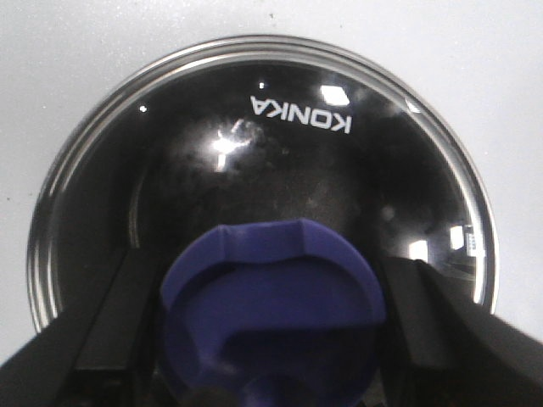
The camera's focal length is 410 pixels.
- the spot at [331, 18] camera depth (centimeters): 23
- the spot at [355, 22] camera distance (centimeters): 23
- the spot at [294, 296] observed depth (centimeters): 9
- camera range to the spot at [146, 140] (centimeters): 17
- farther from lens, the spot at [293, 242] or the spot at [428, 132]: spot at [428, 132]
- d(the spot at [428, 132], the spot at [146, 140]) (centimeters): 11
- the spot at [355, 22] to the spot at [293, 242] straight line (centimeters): 18
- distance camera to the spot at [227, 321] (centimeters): 9
